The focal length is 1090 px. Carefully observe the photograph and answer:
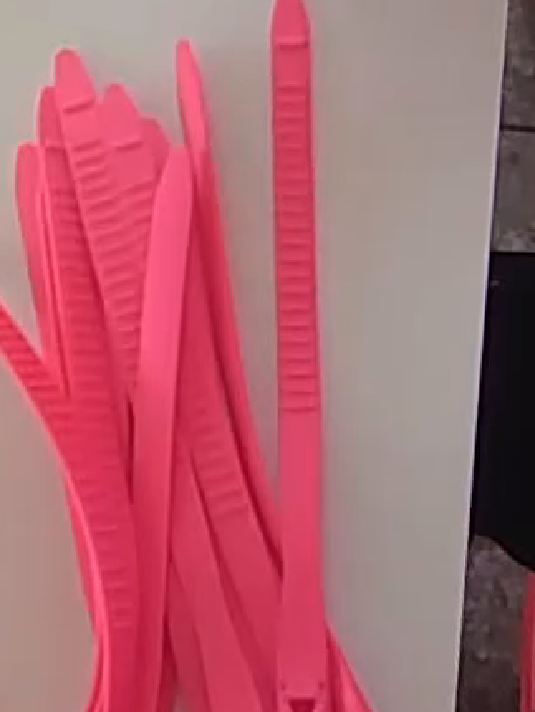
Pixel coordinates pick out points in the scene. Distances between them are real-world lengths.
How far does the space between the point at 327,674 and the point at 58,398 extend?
0.345ft

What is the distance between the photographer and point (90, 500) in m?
0.296

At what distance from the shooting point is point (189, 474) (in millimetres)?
308

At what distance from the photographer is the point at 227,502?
308mm

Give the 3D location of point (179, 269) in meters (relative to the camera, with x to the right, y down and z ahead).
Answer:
(-0.025, -0.025, 0.323)

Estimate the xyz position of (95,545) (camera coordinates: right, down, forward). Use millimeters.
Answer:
(-44, 50, 292)

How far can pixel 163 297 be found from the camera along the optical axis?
321 mm

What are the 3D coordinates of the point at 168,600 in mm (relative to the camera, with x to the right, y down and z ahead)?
(-26, 66, 296)

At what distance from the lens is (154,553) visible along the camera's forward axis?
0.298 meters

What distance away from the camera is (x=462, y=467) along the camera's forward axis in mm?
350

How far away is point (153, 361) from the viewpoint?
0.317 m

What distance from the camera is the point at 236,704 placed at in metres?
0.293

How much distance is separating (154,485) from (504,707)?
84.9 centimetres

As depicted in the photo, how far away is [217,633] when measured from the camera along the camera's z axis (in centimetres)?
29.5
